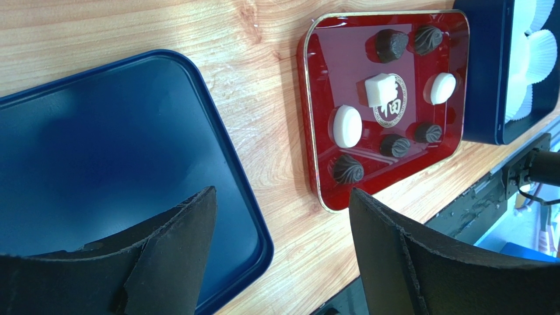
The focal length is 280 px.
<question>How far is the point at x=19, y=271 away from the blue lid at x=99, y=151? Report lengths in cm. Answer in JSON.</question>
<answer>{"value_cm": 14.4}</answer>
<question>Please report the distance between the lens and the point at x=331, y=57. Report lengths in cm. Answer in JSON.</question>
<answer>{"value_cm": 24.4}</answer>
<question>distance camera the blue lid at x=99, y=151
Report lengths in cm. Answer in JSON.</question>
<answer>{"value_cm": 16.6}</answer>
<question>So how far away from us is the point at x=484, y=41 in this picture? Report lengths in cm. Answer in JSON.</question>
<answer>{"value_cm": 31.4}</answer>
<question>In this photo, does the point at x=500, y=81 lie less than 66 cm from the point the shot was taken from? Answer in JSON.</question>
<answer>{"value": true}</answer>
